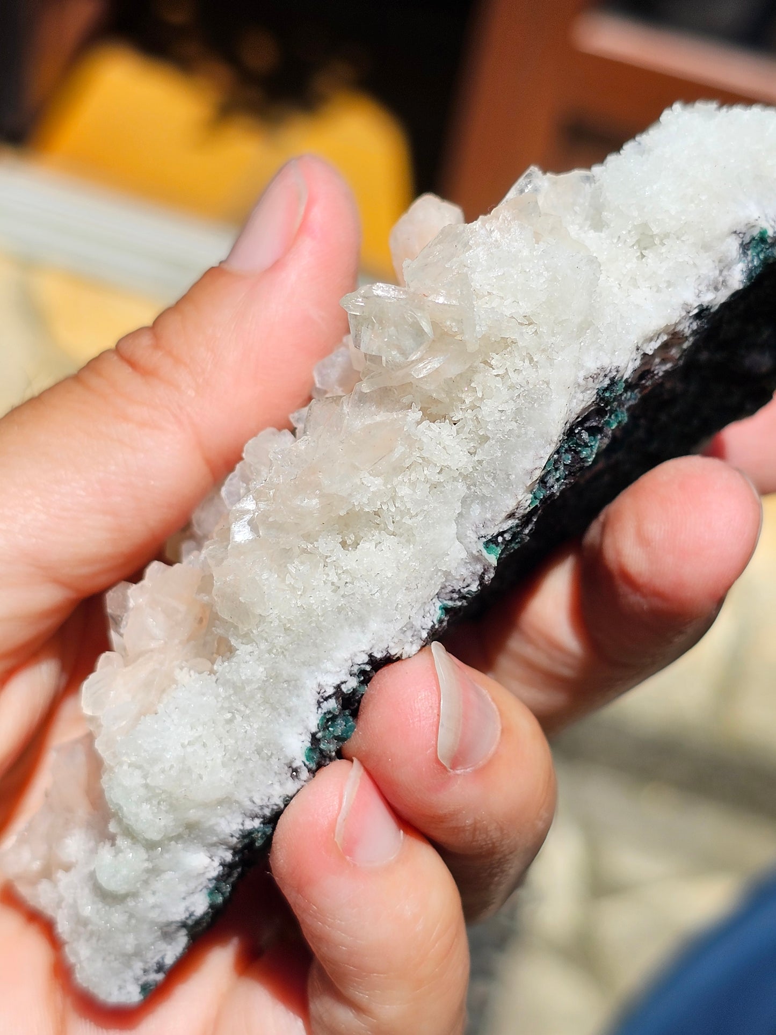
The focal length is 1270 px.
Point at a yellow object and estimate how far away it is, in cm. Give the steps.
Pixel: (213, 147)
Edges: (49, 113), (408, 181)
Span in the image = sqrt((408 - 49)**2 + (181 - 113)**2) = 365 px
Actual span ~ 27.0 cm
Depth = focal length * actual span / span in the image = 1270 * 27.0 / 365 = 93.9 cm
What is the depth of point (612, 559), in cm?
35.4
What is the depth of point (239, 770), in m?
0.29
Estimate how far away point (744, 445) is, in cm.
42.9
